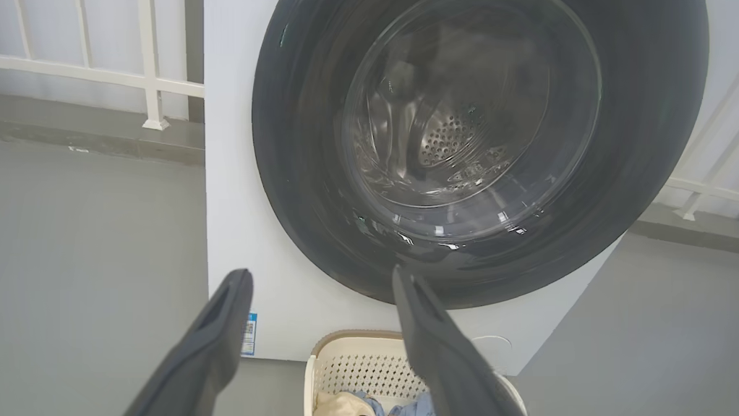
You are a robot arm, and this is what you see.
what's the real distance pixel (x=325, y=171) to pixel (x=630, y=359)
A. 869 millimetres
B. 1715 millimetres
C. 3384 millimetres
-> A. 869 millimetres
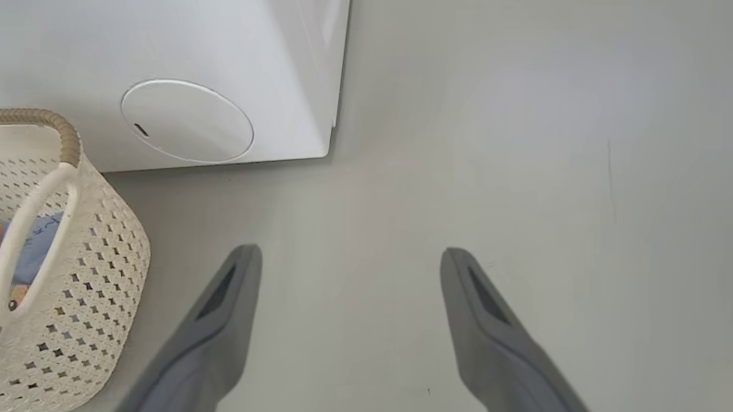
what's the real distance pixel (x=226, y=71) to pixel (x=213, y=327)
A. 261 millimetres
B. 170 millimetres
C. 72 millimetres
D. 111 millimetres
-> A. 261 millimetres
